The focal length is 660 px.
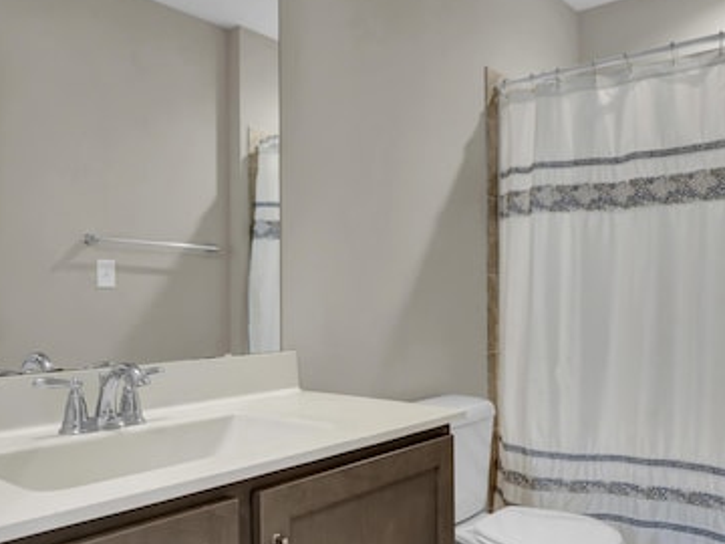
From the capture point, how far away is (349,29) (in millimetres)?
2052

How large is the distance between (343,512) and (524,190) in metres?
1.68

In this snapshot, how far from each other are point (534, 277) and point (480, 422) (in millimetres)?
628

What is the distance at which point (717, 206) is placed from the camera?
2.05 m

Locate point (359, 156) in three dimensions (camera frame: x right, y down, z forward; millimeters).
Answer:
(-2, -352, 2064)

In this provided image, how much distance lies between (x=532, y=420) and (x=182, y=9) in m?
1.77

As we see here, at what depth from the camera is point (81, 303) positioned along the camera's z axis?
1.47 meters

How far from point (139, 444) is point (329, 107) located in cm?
109

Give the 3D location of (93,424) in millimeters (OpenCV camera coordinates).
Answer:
(-521, 302, 1361)

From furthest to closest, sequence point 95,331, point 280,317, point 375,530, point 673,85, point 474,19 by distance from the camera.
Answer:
point 474,19 → point 673,85 → point 280,317 → point 95,331 → point 375,530

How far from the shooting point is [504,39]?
2724 mm

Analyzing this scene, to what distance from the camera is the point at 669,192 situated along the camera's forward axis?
7.05 feet

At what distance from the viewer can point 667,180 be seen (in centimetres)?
215

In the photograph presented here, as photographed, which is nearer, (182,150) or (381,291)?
(182,150)

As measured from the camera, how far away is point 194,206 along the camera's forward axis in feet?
5.52

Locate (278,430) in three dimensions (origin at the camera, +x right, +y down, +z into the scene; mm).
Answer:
(-172, 336, 1414)

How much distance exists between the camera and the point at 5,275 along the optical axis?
1.37m

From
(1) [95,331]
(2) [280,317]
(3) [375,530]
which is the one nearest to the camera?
(3) [375,530]

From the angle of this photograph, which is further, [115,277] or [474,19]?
[474,19]

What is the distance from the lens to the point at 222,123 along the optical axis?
173cm

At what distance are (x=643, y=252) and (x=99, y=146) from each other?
1.69m

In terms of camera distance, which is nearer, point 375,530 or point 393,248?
point 375,530

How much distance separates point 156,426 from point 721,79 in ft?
6.40
